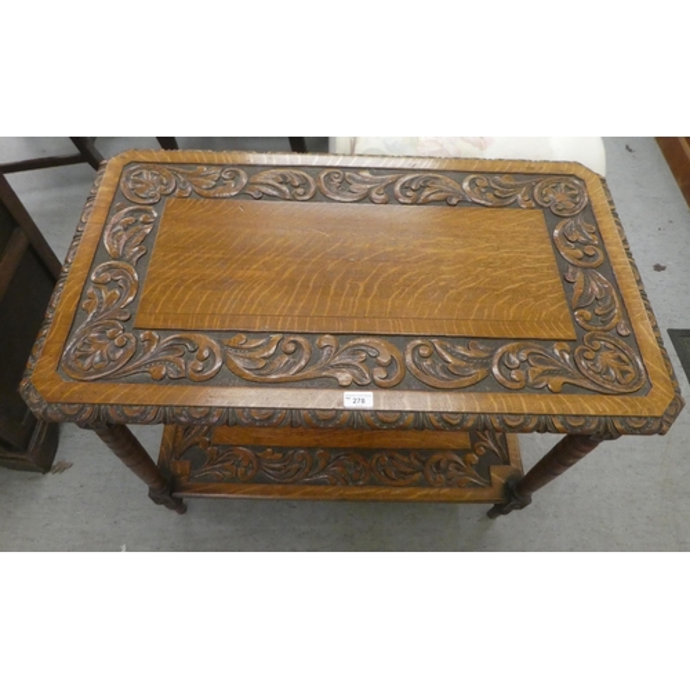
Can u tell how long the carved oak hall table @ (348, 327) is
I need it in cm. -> 86.8
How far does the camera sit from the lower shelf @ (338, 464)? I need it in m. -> 1.024
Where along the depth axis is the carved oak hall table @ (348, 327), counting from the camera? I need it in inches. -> 31.3
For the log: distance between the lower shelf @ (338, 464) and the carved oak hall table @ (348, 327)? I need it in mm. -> 328
